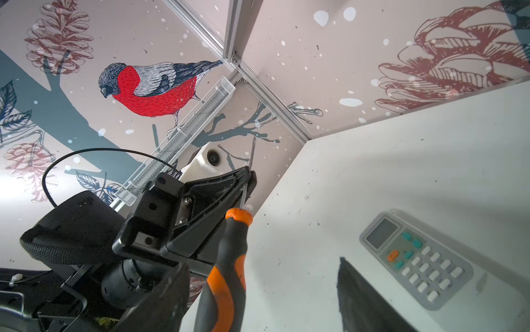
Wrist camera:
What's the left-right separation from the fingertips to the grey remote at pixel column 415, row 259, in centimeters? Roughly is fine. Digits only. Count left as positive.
-15
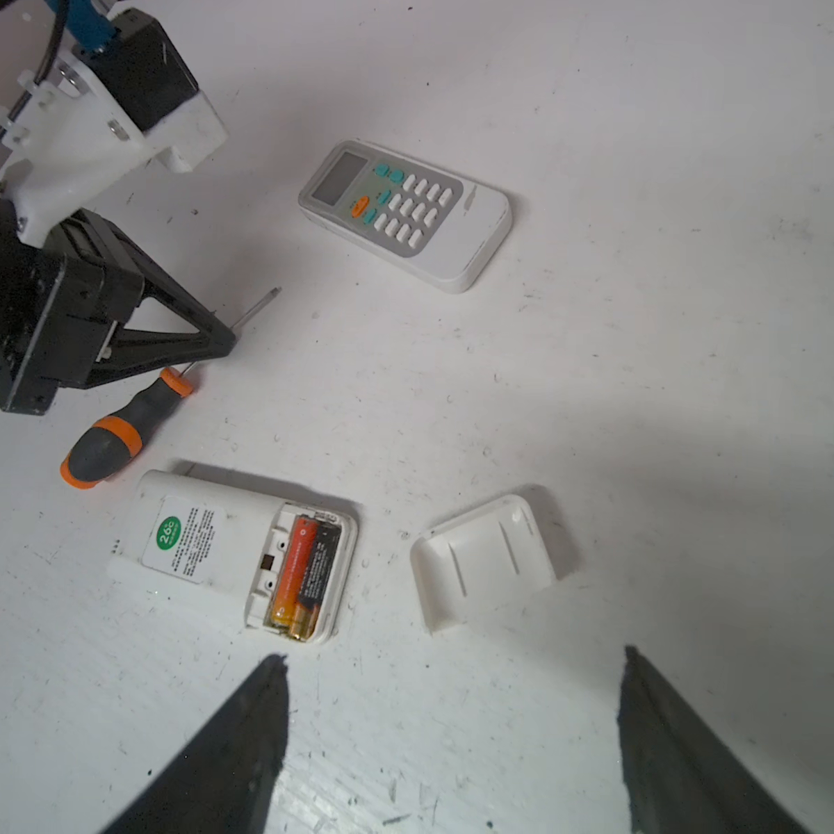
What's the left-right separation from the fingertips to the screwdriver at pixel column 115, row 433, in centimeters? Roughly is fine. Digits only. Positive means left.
19
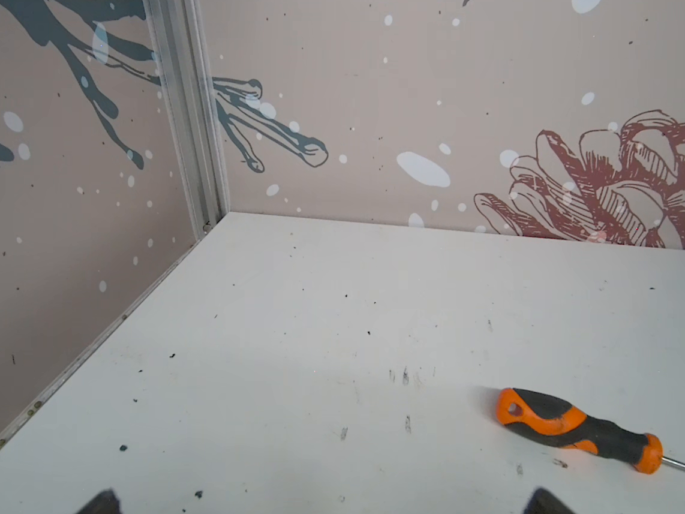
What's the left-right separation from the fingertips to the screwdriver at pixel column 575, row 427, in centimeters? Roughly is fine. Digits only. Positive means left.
-14
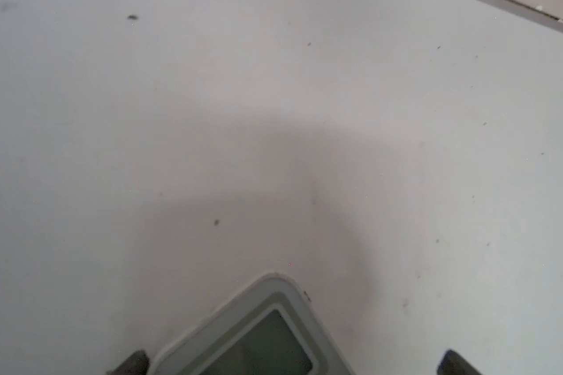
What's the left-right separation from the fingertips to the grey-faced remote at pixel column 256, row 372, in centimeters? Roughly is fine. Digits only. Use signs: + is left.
1
